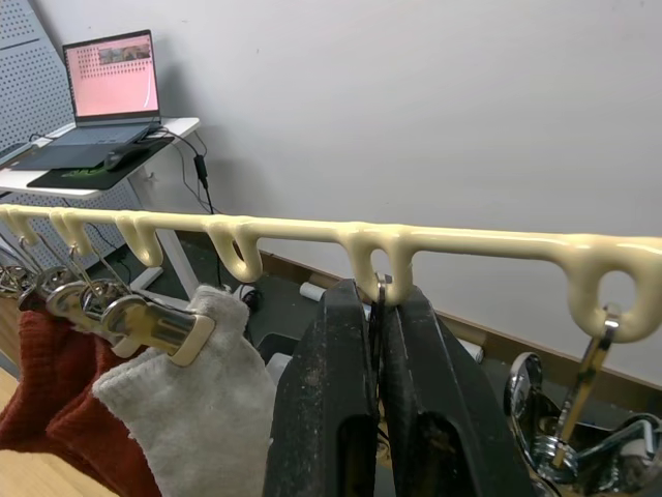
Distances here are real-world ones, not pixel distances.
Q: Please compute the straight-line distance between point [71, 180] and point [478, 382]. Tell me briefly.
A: Approximately 105.1cm.
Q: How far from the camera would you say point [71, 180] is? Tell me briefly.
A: Estimated at 90.6cm.
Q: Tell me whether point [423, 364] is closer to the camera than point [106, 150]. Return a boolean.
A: True
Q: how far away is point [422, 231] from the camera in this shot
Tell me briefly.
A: Somewhere near 7.7cm.
